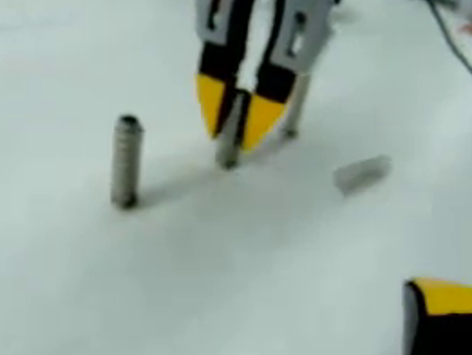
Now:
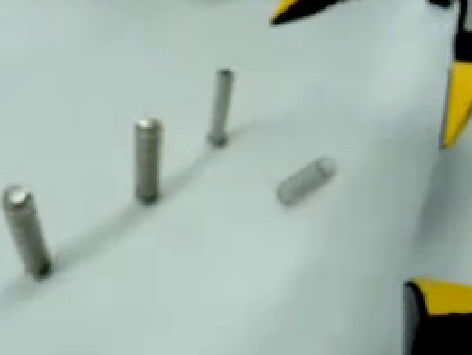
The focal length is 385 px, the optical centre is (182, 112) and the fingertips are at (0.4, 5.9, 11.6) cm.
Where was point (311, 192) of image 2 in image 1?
[366, 185]
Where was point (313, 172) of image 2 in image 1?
[371, 168]
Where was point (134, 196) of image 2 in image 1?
[212, 163]
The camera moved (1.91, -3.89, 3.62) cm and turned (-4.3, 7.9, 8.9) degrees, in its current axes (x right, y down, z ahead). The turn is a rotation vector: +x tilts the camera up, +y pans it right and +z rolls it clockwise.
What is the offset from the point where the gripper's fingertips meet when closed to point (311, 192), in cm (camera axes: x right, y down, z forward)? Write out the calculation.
Match in image 1: (366, 185)
Lens distortion: noticeable, but triangulation still works here
Without the rotation = (366, 185) rotated by (4.3, -7.9, -8.9) degrees = (310, 129)
Shift in y = 129 - 192 = -63 px
Pixels from centre = 129 - 112 = 17 px
Depth = (focal length · move down - pixels from centre · move ahead) / shift = (385 · (-3.89) - 17 · 3.62) / (-63) = (-1497.65 - 61.54) / (-63) = -1559.19 / (-63) = 24.7 cm
Right of the camera ≈ 8.8 cm
Down from the camera ≈ 5.5 cm
Offset = (right, down, depth) - fingertips = (8.8, 5.5, 24.7) - (0.4, 5.9, 11.6) = (8.4, -0.4, 13.1) cm
Between the fingers? no
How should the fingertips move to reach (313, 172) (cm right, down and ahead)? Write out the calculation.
Match in image 1: (371, 168)
Lens distortion: noticeable, but triangulation still works here
Without the rotation = (371, 168) rotated by (4.3, -7.9, -8.9) degrees = (312, 112)
Shift in y = 112 - 172 = -60 px
Pixels from centre = 112 - 112 = 0 px
Depth = (focal length · move down - pixels from centre · move ahead) / shift = (385 · (-3.89) - 0 · 3.62) / (-60) = (-1497.65 - 0) / (-60) = -1497.65 / (-60) = 25.0 cm
Right of the camera ≈ 8.9 cm
Down from the camera ≈ 4.1 cm
Offset = (right, down, depth) - fingertips = (8.9, 4.1, 25.0) - (0.4, 5.9, 11.6) = (8.5, -1.8, 13.4) cm
Between the fingers? no
